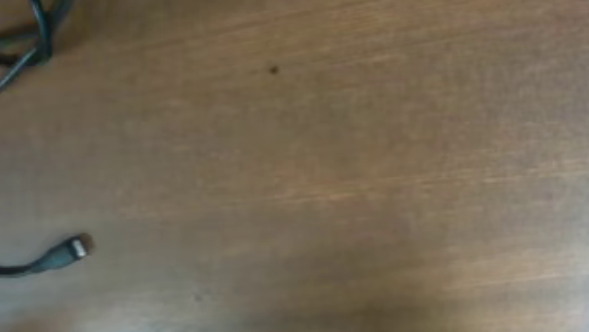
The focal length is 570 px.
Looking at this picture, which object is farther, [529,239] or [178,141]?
[178,141]

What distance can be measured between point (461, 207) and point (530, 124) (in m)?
0.059

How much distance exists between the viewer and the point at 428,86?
1.037ft

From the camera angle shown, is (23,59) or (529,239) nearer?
(529,239)

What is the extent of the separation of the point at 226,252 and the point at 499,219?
171mm

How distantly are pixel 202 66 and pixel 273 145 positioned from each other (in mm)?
65

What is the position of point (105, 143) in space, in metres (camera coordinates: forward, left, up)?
(0.381, 0.124, 0.014)

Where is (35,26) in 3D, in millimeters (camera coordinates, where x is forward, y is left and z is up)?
(383, 167, 89)

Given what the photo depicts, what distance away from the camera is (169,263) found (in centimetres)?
37.9

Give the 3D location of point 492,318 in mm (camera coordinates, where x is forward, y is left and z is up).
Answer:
(322, -118, -91)

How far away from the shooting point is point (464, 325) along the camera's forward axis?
327mm

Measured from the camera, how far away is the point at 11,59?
1.281 feet

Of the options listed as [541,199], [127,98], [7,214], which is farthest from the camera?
[7,214]

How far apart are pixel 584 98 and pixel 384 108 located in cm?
10.7

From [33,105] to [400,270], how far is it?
267mm

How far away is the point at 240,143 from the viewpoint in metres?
0.353

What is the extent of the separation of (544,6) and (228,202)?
0.701ft

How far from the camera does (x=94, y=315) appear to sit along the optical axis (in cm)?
40.3

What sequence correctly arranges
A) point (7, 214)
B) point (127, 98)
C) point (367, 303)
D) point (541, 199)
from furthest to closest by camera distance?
point (7, 214) → point (127, 98) → point (367, 303) → point (541, 199)

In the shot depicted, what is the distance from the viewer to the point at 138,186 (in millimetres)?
378

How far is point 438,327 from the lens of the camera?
0.332 metres

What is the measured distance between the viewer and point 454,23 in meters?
0.308
